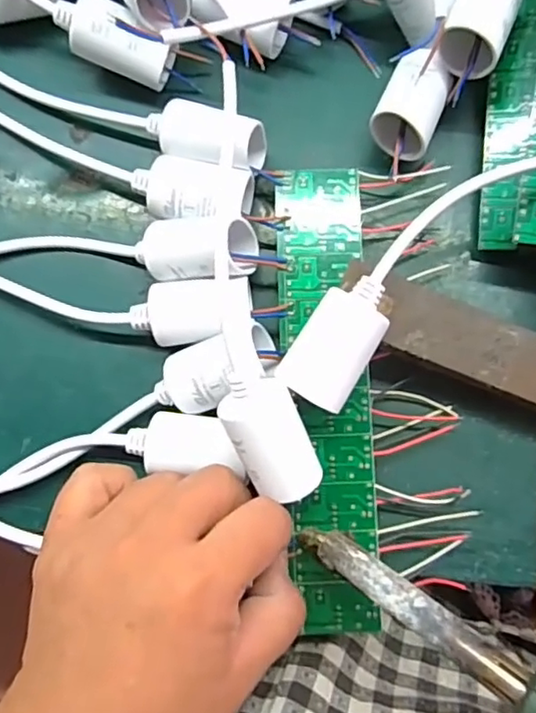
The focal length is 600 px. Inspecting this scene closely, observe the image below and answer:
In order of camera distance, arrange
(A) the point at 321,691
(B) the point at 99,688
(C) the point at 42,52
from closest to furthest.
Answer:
(B) the point at 99,688
(A) the point at 321,691
(C) the point at 42,52

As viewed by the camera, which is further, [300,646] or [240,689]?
[300,646]

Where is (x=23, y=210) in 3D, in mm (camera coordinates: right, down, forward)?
(-116, -70, 303)

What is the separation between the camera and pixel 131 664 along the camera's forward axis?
198mm

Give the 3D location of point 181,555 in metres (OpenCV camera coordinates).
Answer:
(-0.028, 0.067, 0.206)

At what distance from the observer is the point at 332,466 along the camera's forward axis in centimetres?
26.2

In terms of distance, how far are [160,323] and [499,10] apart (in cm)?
20.0

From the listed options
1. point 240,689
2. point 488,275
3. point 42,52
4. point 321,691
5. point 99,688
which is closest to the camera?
point 99,688

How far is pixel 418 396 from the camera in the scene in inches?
10.86

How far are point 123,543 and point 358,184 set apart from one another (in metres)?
0.184

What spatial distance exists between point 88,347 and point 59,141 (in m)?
0.103

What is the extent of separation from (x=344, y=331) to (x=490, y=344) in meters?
0.068

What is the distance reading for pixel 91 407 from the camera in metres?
0.285

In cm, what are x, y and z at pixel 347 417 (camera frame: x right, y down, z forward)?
(3.6, 2.7, 26.5)

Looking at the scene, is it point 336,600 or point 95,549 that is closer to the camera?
point 95,549

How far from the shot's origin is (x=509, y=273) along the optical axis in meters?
0.282

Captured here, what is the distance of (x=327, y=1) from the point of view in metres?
0.284

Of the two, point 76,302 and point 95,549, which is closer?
point 95,549

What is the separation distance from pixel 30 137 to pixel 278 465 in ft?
0.660

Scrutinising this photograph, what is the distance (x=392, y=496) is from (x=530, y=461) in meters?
0.069

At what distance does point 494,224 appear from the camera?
0.900ft

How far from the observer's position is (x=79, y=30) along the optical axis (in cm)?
28.0

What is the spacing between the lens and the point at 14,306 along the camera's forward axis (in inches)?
11.63
